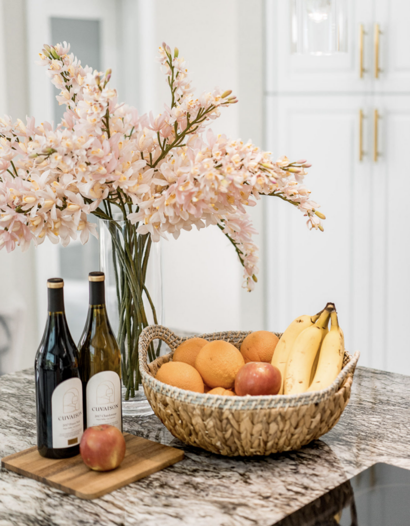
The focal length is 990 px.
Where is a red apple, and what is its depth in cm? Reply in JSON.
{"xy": [102, 447], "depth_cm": 160.0}
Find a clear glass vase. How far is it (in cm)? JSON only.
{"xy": [131, 299], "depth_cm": 187.9}
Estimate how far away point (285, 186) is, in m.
1.782
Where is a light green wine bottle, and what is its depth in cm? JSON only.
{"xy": [100, 362], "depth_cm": 170.8}
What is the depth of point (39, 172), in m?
1.722
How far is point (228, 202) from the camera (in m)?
1.724
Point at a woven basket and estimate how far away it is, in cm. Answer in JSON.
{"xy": [241, 412], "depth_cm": 158.5}
